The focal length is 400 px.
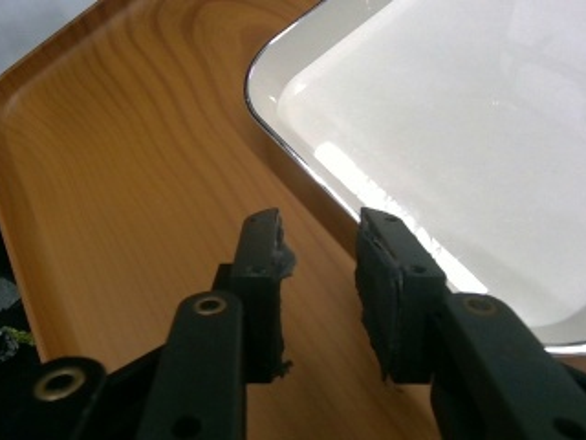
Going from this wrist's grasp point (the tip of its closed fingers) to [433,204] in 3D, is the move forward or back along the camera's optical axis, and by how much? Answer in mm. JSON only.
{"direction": "forward", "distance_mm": 24}

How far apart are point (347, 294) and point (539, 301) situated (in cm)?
5.6

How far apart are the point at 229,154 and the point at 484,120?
100 mm

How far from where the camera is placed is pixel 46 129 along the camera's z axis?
0.212 metres

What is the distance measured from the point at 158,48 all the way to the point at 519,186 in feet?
0.617

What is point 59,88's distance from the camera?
0.224 meters

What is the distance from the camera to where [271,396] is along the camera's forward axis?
0.415 feet

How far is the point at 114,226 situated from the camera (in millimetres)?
172

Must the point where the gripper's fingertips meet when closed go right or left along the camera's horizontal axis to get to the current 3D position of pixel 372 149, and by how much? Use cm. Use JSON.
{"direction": "right", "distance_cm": 2.3}

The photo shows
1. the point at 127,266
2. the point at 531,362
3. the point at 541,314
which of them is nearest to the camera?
the point at 531,362

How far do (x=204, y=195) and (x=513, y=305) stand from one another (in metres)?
0.118

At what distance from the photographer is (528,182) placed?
0.430 feet

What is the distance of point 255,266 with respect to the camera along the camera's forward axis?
0.252 ft

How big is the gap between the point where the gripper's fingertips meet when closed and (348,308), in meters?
0.031

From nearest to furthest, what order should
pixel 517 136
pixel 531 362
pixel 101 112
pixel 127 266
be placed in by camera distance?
pixel 531 362
pixel 517 136
pixel 127 266
pixel 101 112

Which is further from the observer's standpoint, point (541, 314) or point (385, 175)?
point (385, 175)

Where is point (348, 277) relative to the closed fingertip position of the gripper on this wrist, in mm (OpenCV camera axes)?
(12, 13, 23)

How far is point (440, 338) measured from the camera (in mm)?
70

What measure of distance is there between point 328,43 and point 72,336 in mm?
159

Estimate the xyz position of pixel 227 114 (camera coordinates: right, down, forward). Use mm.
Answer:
(-30, -48, 180)

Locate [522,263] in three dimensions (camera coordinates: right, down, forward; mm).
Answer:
(70, 13, 122)

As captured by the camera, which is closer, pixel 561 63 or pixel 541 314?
pixel 541 314

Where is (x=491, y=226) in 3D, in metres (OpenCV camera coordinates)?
(0.064, 0.002, 0.129)

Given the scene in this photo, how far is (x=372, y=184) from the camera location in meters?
0.146

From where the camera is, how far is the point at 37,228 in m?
0.182

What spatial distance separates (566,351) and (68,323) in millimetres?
163

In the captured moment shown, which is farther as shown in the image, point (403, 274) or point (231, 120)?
point (231, 120)
